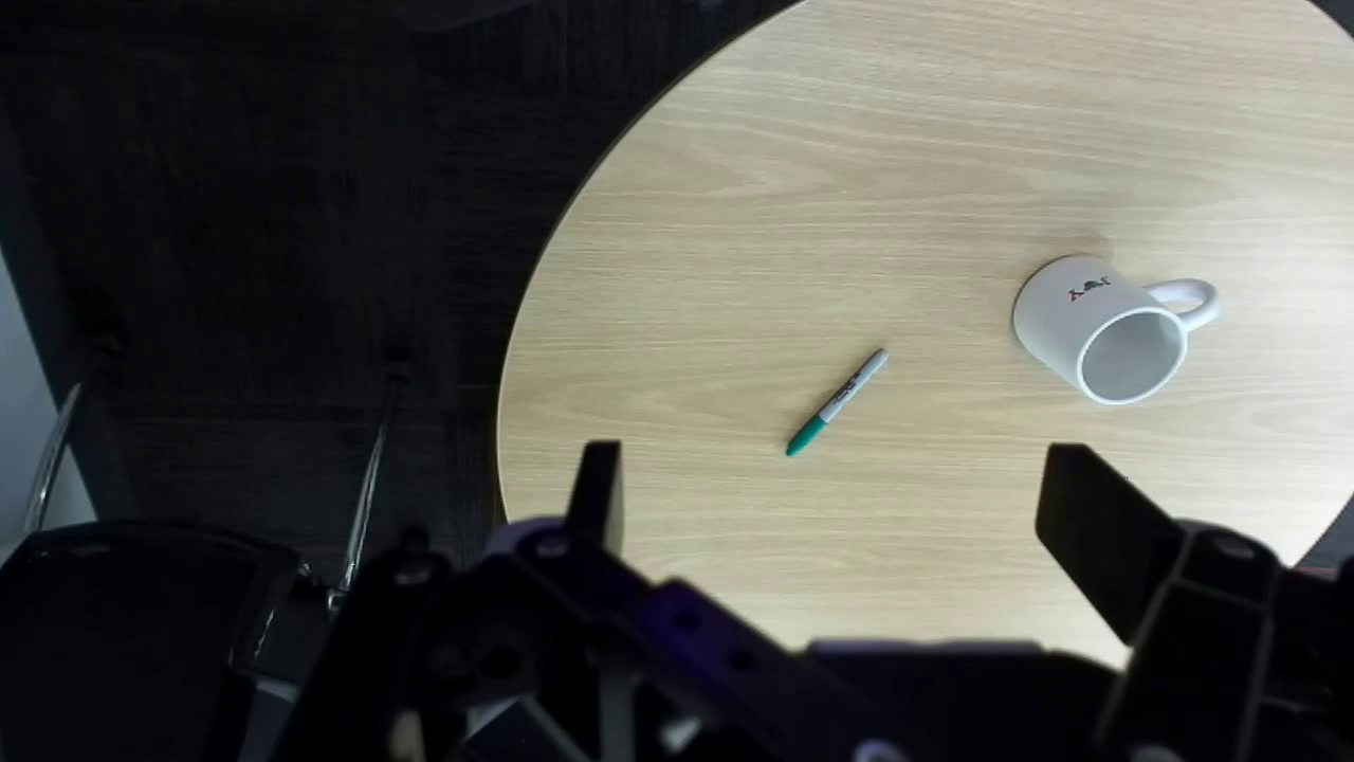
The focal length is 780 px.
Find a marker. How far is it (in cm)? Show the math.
Pixel: (838, 403)
Endpoints: (787, 454), (885, 351)
Span in the image = sqrt((885 - 787)^2 + (454 - 351)^2) = 142 px
Physical span: about 13.0 cm
Depth = focal length * physical span / span in the image = 780 * 13.0 / 142 = 71.4 cm
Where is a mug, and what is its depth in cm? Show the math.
Pixel: (1062, 313)
Endpoints: (1094, 400), (1122, 276)
Span in the image = sqrt((1122 - 1094)^2 + (400 - 276)^2) = 127 px
Physical span: about 10.3 cm
Depth = focal length * physical span / span in the image = 780 * 10.3 / 127 = 63.3 cm
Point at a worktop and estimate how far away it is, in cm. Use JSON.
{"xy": [687, 265], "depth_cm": 65.0}
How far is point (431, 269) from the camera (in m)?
1.422
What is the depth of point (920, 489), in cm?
79.1
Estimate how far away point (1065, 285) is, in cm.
64.8
